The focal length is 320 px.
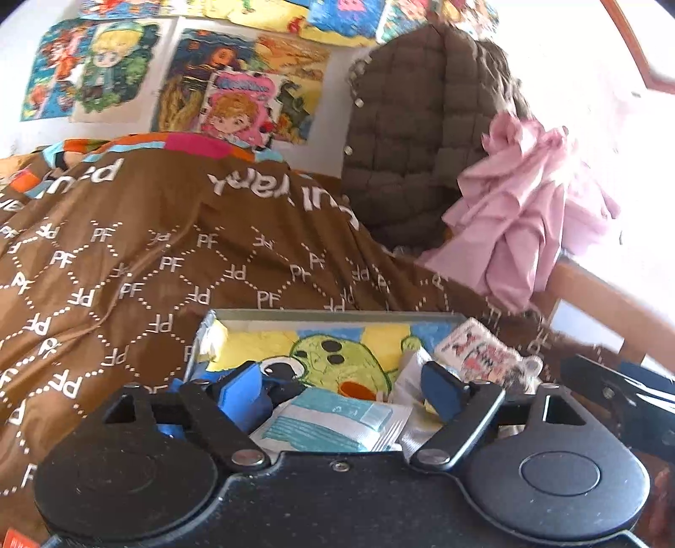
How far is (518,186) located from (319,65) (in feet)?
2.730

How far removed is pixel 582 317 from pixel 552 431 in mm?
490

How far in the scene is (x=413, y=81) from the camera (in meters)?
0.652

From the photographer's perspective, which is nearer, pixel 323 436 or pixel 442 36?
pixel 323 436

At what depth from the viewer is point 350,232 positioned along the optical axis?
56.2cm

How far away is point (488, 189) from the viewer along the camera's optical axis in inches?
21.13

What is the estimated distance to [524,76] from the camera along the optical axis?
46.70 inches

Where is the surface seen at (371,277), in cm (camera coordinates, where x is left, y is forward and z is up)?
(-5.1, 52.7, 2.2)

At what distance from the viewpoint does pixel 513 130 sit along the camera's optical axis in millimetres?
494

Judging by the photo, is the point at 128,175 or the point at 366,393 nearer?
the point at 366,393

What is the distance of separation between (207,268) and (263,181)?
222 mm

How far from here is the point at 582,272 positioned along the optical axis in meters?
0.414

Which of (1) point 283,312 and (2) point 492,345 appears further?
(1) point 283,312

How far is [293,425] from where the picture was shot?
0.209m

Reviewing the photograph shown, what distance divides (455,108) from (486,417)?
0.738 meters

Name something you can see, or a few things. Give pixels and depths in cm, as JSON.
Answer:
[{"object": "sealed packet", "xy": [333, 422], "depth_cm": 20.5}, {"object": "pink sheet", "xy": [519, 214], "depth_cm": 45.1}]

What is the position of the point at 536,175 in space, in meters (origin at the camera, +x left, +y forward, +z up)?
(-0.349, 0.459, 0.207)

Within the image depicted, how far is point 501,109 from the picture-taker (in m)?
0.567
